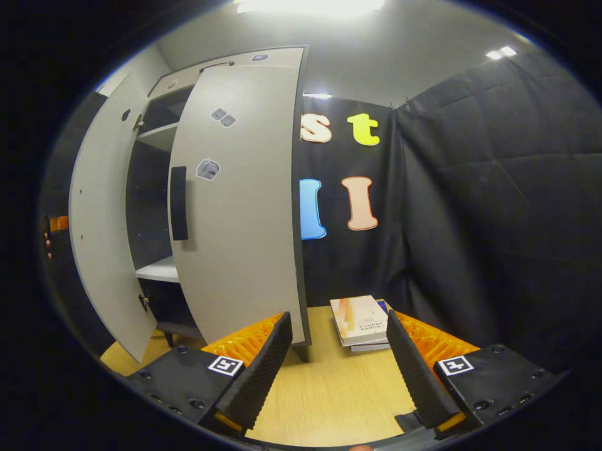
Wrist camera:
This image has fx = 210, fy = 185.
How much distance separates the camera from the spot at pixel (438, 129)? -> Approx. 68.6 cm
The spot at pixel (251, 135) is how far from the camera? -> Approx. 37.2 cm
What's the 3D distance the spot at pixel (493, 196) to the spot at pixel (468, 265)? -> Approx. 34.9 cm
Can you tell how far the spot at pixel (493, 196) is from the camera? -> Approx. 46.0 cm
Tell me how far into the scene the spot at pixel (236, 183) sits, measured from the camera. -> Approx. 38.0 cm
